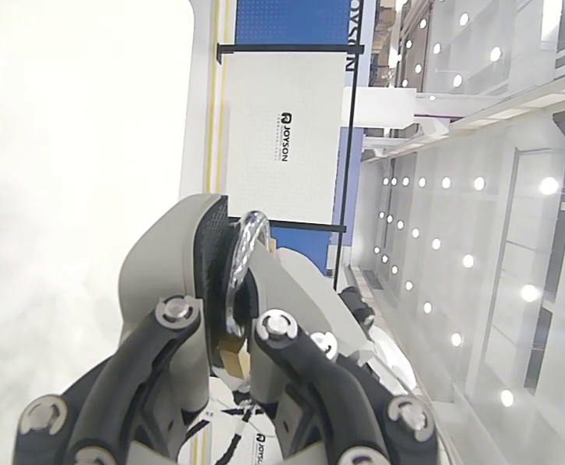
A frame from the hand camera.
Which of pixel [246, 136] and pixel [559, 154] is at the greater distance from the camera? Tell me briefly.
Pixel [559, 154] is the more distant one.

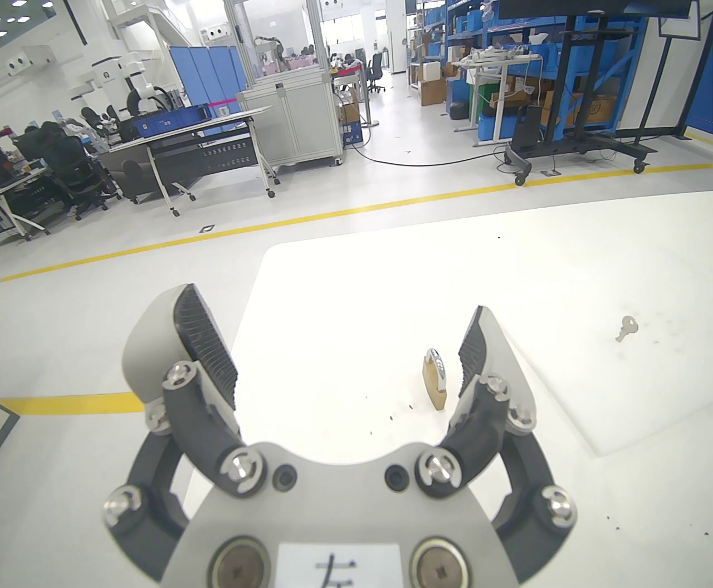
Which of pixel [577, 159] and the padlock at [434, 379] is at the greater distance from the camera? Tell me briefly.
Pixel [577, 159] is the more distant one.

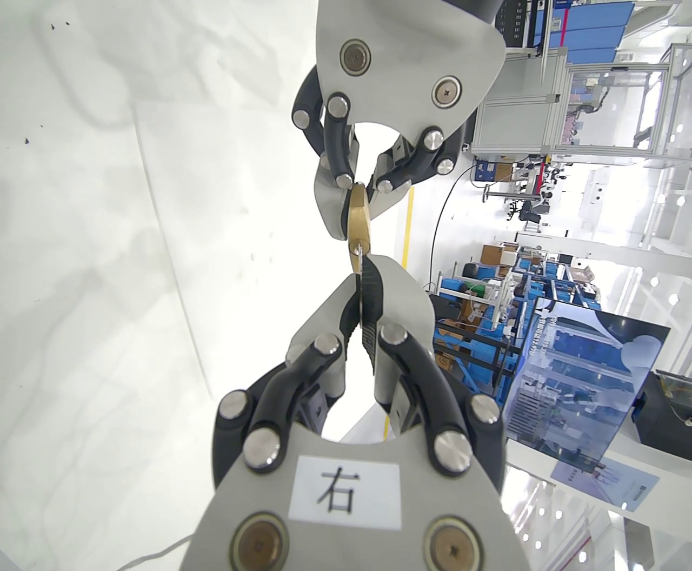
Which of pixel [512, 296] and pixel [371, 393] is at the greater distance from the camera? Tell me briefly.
Pixel [512, 296] is the more distant one.

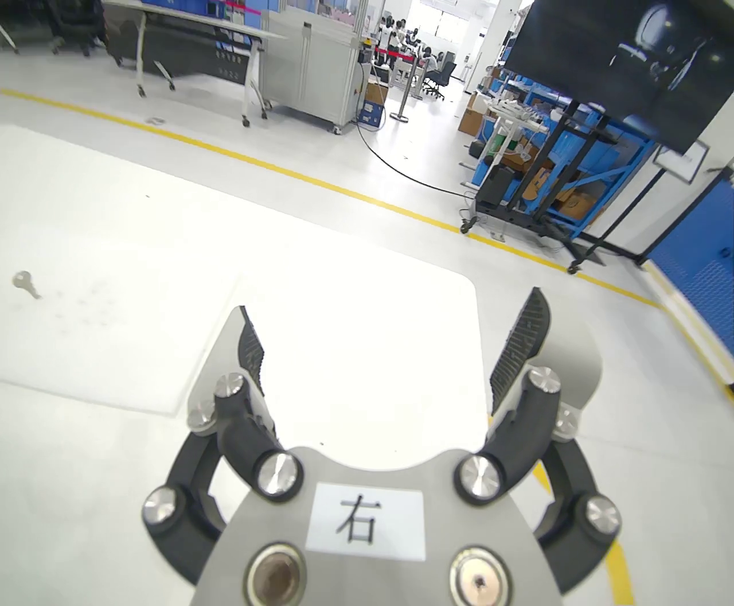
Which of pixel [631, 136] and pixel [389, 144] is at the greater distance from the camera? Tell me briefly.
Pixel [389, 144] is the more distant one.

